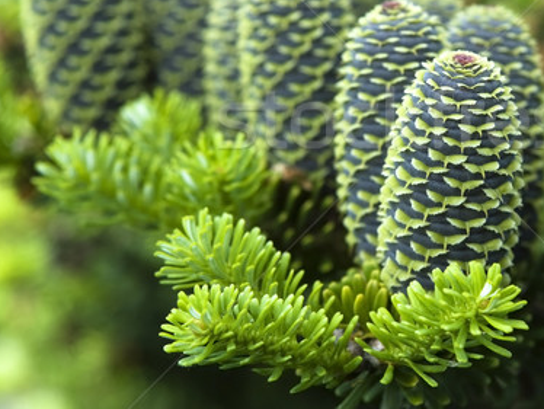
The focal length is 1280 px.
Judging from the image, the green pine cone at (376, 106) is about 2.4 in long.
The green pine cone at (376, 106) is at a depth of 12.2 in.
